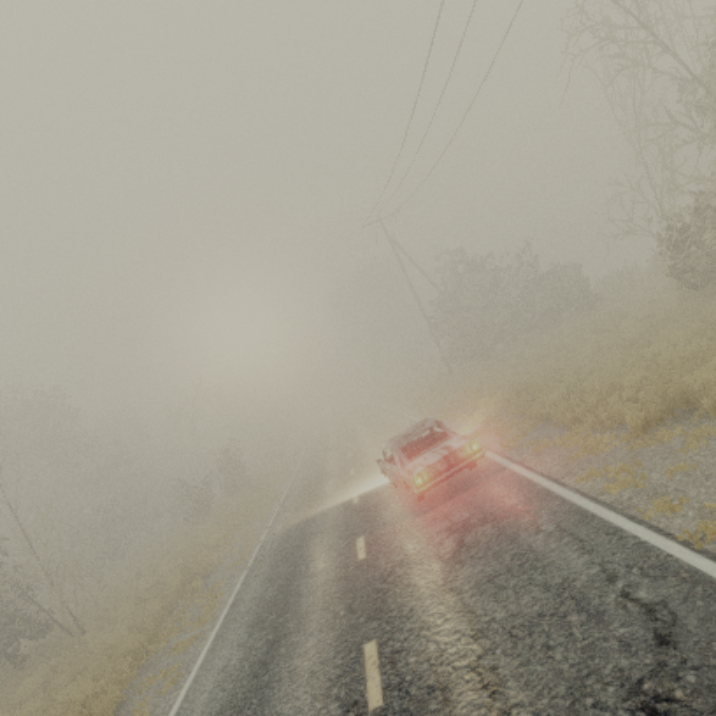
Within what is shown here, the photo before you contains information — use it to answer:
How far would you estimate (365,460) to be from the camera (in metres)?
22.2

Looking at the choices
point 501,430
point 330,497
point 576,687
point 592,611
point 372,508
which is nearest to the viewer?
point 576,687

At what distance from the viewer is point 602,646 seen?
4778 millimetres

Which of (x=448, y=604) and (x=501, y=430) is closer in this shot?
(x=448, y=604)

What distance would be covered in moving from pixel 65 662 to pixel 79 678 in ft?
9.34

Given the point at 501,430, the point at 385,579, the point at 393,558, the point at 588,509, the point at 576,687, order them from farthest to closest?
1. the point at 501,430
2. the point at 393,558
3. the point at 385,579
4. the point at 588,509
5. the point at 576,687

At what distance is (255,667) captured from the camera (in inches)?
333

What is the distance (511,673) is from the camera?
5.05 meters

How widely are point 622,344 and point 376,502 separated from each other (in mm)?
9065

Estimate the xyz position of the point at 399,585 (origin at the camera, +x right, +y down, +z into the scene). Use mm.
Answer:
(662, 3584, 8455)

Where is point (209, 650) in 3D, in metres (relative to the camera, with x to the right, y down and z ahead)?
(-2.87, 5.76, 10.66)

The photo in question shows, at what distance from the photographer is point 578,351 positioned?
69.6 ft

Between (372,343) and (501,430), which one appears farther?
(372,343)

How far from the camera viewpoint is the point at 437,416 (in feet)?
82.6

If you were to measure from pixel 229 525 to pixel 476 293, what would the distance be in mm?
19777

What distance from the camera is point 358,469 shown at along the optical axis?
20995 millimetres

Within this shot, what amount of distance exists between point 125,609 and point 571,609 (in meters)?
17.1

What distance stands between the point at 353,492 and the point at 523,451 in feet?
21.1

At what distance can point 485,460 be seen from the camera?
13178mm

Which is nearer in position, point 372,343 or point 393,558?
point 393,558

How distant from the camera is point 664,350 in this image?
12.6m

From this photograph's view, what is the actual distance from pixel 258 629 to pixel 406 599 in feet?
12.2

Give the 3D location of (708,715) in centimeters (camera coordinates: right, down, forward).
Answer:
(244, 249, 357)
